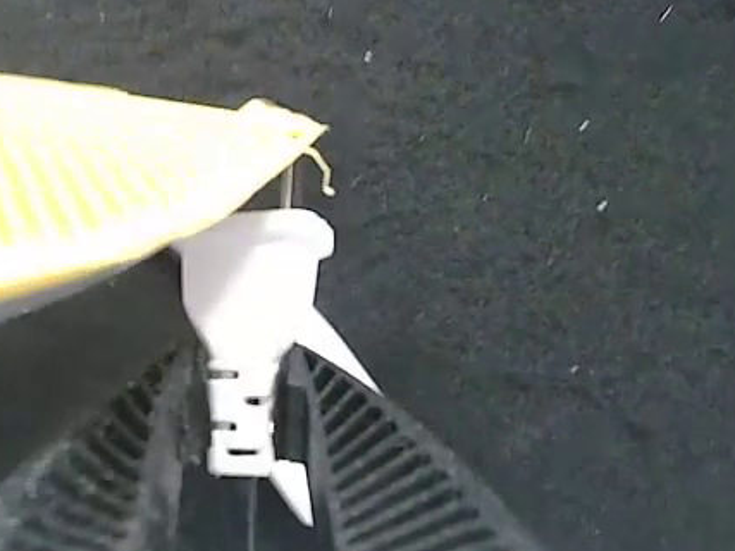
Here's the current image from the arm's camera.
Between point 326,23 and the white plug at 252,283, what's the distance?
Around 11.2 cm, point to point.

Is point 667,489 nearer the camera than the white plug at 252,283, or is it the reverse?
Looks like the white plug at 252,283.

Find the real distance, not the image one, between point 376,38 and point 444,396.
approx 9.5 cm

